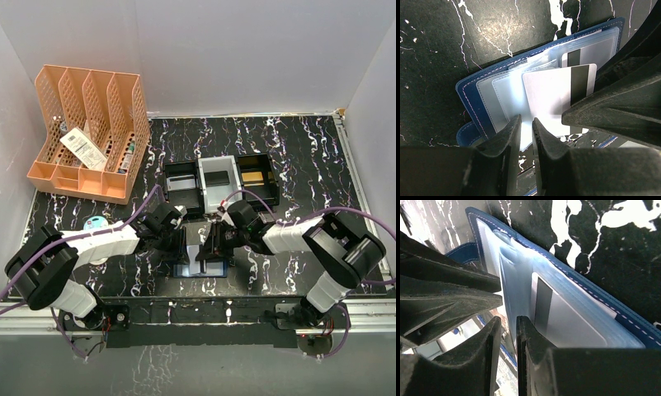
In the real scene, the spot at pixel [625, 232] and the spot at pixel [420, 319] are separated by 139 millimetres, point to point.
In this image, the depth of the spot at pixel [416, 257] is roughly 136 millimetres.
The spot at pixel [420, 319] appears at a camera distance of 144 millimetres.
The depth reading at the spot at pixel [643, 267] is 73 millimetres.
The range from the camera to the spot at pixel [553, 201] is 92 millimetres.
